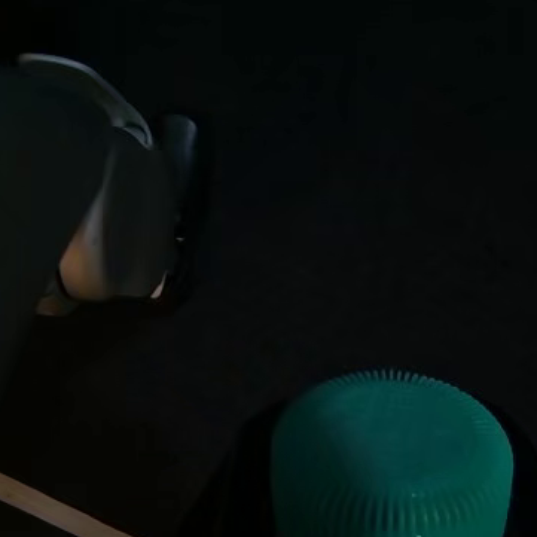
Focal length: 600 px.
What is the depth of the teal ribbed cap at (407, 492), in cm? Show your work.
Actual size ≈ 2.7 cm
Endpoints: (272, 492), (509, 492)
Size in pixels = 509 − 272 = 237 px
Depth = focal length × actual size / size in pixels = 600 × 2.7 / 237 = 6.8 cm
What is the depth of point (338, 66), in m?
0.560
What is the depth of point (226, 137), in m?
0.569
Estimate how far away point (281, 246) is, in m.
0.595
